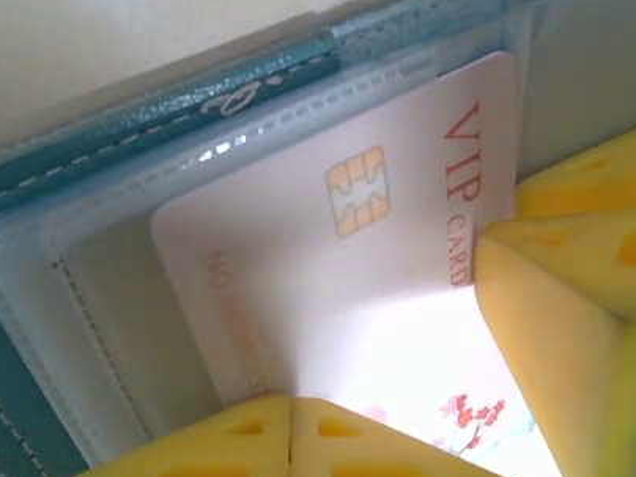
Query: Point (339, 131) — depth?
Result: I'd estimate 3.0 in.
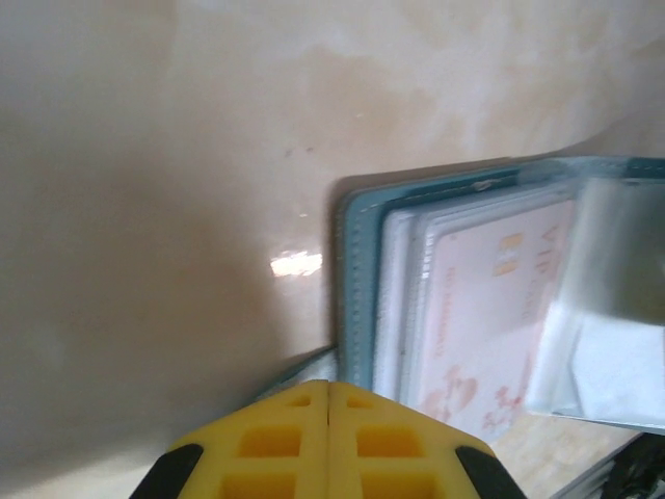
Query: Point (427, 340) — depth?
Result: I'd estimate 4.2 in.
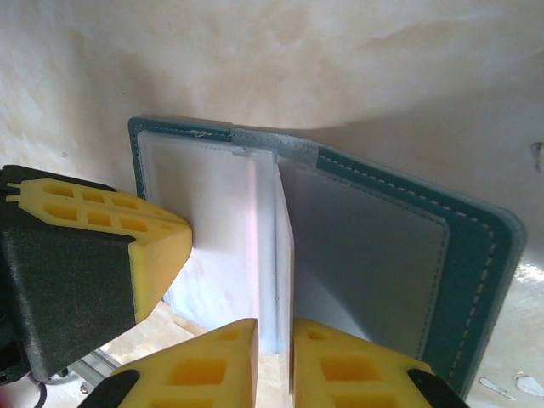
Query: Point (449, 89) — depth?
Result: I'd estimate 3.4 in.
